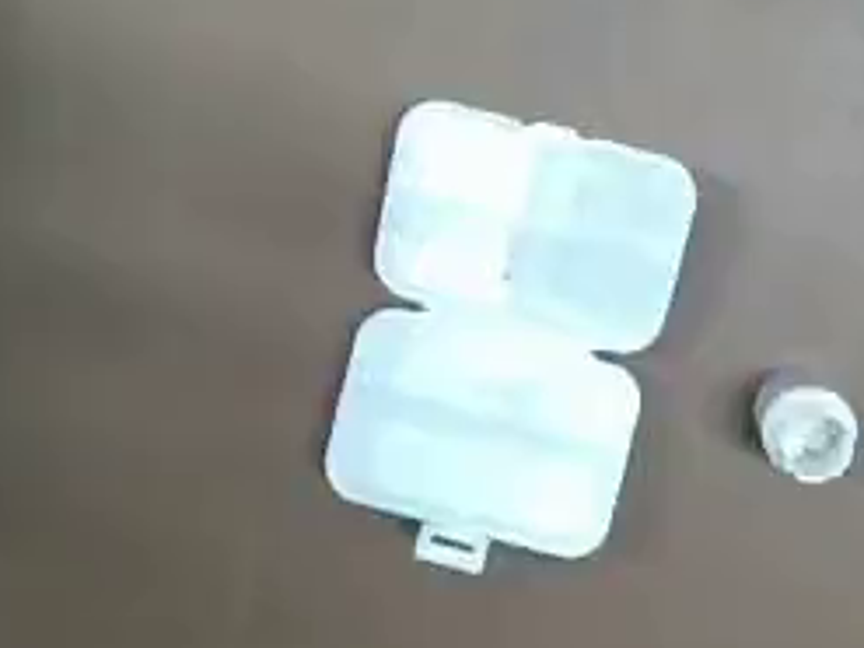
Jaw opening for the white medicine box at column 533, row 239?
About 9.9 centimeters
Guess the length of the white medicine box at column 533, row 239.
About 16.4 centimeters
